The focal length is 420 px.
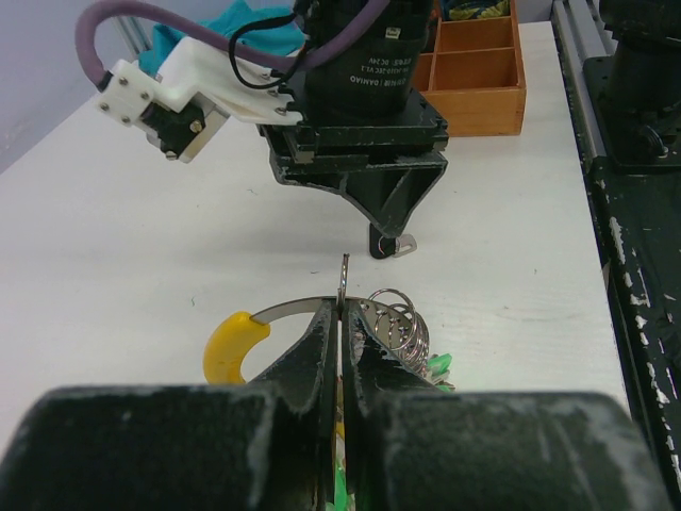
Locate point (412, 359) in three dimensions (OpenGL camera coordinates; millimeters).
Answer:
(28, -45, -180)

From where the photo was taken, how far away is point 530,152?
387 millimetres

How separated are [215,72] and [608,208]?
0.302 meters

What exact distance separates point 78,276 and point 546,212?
419 millimetres

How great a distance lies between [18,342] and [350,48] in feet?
1.176

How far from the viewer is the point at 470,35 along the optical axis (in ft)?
1.617

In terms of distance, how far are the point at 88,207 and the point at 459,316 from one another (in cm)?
41.4

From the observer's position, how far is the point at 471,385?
253 mm

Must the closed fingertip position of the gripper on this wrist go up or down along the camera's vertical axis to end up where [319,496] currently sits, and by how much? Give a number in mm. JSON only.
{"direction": "down", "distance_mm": 20}

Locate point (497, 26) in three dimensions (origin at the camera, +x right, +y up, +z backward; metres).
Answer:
(0.177, 0.268, -0.483)

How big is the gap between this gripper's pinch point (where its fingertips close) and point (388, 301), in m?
0.160

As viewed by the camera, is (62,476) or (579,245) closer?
(62,476)

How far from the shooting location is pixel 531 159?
381mm

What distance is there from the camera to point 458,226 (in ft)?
1.122

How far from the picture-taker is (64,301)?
1.199 ft

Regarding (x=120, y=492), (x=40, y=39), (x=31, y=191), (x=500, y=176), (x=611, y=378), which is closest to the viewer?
(x=120, y=492)

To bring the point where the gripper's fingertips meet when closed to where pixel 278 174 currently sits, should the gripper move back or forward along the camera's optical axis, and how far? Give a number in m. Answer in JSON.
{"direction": "forward", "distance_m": 0.060}

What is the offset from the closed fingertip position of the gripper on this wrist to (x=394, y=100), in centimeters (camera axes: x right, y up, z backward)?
(2.6, 9.7, -5.9)

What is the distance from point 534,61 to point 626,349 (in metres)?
0.387

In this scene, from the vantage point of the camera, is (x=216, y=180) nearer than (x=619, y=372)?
No

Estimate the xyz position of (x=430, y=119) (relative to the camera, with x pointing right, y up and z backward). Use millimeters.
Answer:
(45, 72, -222)

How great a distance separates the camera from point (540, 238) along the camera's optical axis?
318 mm

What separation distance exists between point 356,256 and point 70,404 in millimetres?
309

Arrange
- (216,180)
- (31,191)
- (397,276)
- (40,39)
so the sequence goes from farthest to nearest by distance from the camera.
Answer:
1. (40,39)
2. (31,191)
3. (216,180)
4. (397,276)

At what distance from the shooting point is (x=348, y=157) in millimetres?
215

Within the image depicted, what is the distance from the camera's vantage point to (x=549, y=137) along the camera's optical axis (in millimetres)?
397

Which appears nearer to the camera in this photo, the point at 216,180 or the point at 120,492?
the point at 120,492
